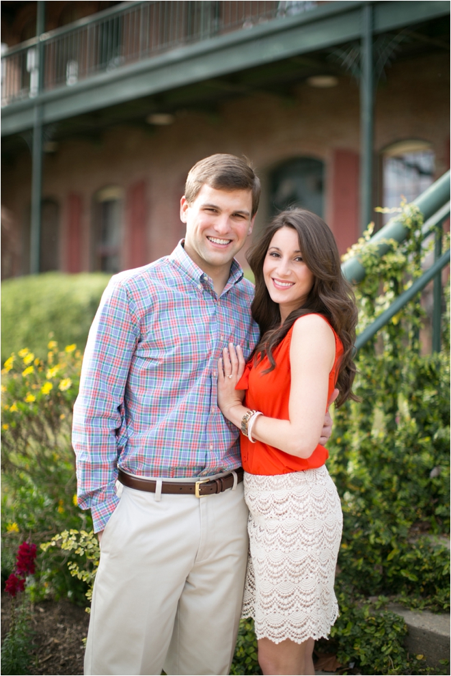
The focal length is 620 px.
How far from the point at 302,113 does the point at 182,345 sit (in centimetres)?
906

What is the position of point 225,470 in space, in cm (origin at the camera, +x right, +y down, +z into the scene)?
(0, 45, 211)

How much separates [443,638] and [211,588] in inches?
41.4

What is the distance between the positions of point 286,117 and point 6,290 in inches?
223

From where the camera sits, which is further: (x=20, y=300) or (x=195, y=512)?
(x=20, y=300)

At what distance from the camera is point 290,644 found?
201 centimetres

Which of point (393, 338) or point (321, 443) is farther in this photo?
point (393, 338)

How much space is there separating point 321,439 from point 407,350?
1.25 m

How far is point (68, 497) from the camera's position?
312cm

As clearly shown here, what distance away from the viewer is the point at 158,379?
6.63 ft

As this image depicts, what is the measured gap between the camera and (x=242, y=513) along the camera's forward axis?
2.14m

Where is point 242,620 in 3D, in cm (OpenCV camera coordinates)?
(7, 120, 264)

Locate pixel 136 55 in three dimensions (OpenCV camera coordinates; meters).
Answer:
(-1.79, -5.69, 12.48)

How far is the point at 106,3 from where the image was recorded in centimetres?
1337

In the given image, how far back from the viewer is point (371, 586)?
281cm

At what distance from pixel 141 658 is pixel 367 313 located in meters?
1.93

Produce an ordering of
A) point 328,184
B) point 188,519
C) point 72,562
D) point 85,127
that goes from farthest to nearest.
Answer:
point 85,127
point 328,184
point 72,562
point 188,519

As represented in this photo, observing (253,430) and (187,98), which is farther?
(187,98)

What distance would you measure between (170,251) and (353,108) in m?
4.40

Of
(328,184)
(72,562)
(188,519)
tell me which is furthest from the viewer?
(328,184)

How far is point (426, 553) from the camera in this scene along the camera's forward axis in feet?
9.11

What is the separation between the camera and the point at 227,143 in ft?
37.3

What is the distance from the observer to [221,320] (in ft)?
7.07
